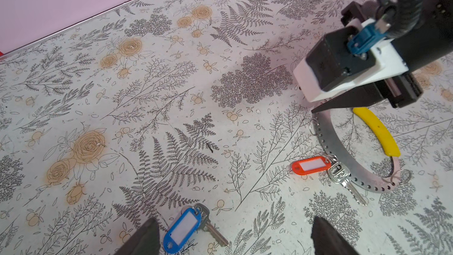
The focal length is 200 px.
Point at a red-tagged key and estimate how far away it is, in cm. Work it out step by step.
Position in the image: (317, 164)
Opposite edges: (292, 169), (330, 161)
Apparent size = sqrt((330 - 292)**2 + (169 - 161)**2) = 39 px
Physical size ~ 4.9 cm
Distance from the camera = focal length * physical size / apparent size = 200 * 4.9 / 39 = 25.1 cm
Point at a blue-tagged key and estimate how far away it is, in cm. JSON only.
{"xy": [186, 224], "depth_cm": 22.2}
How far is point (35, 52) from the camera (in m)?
0.347
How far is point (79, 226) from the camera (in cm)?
22.5
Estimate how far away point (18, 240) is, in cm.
21.9
